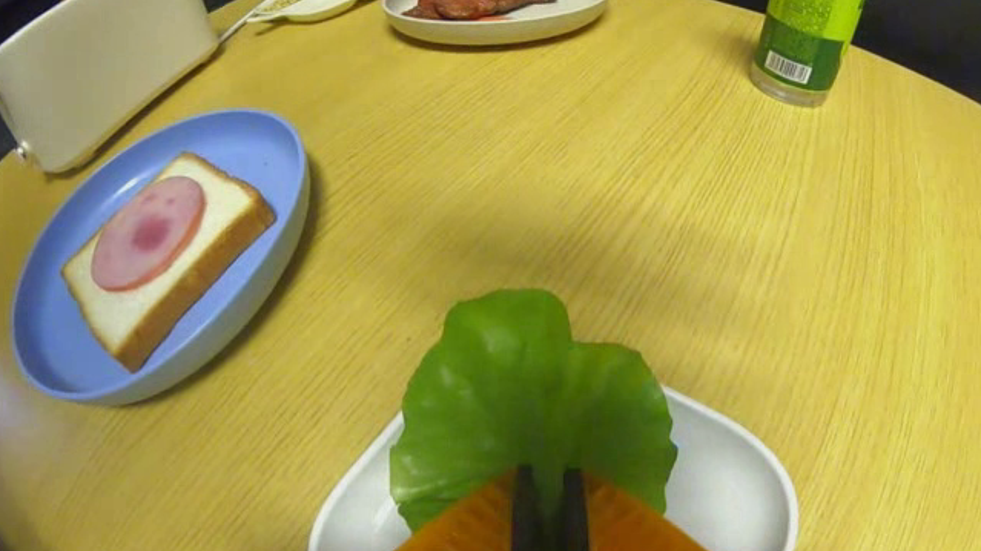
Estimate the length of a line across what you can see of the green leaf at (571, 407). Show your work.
Physical span ≈ 8.3 cm
Opposite edges: (402, 411), (666, 405)
Span in the image = √((666 - 402)² + (411 - 405)²) = 264 px
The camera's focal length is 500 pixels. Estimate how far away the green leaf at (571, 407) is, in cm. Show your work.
Depth = focal length · physical span / span in the image = 500 · 8.3 / 264 = 15.7 cm
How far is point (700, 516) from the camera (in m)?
0.158
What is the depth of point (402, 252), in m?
0.243
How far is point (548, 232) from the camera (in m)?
0.249
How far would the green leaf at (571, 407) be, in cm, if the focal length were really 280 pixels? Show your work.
Depth = focal length · physical span / span in the image = 280 · 8.3 / 264 = 8.8 cm
